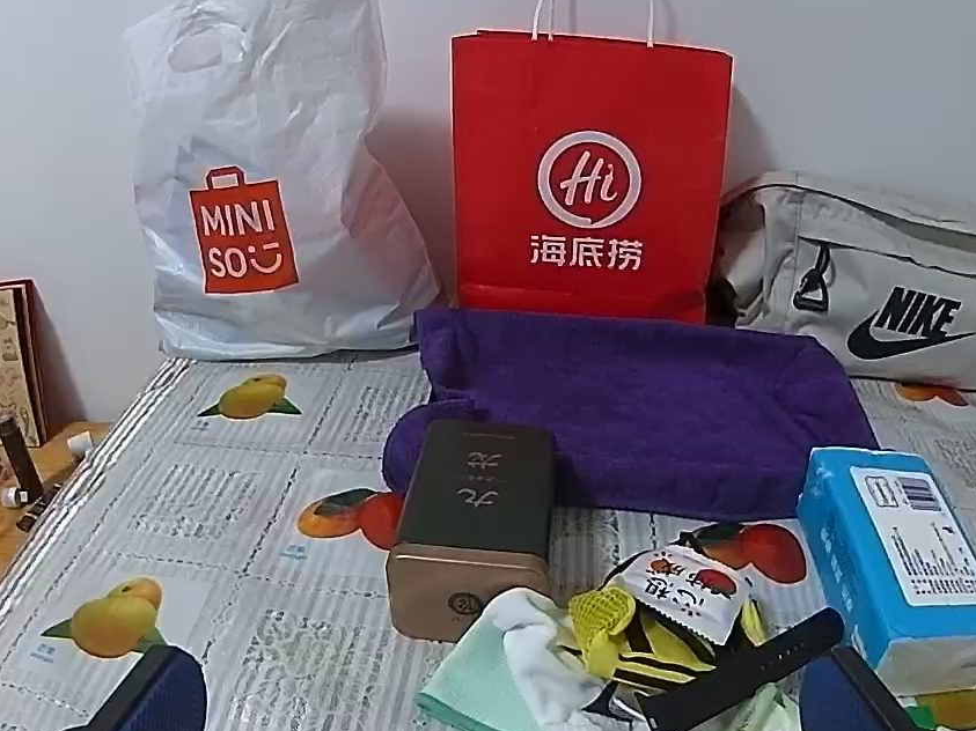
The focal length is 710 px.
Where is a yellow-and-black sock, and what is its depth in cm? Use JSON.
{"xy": [662, 648], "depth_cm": 33.1}
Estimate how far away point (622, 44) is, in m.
0.49
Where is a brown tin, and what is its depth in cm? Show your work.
Pixel: (471, 532)
Opposite edges: (397, 528), (550, 534)
Size in pixels = √((550 − 397)² + (534 − 528)²) = 153 px
True size ≈ 7.7 cm
Distance from the camera = focal length × true size ÷ size in pixels = 710 × 7.7 ÷ 153 = 35.7 cm
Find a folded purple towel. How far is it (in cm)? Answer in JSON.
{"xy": [633, 405], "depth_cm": 56.0}
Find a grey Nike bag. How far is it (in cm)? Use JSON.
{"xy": [888, 301], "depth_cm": 57.4}
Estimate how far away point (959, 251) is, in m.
0.57
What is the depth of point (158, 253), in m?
0.55
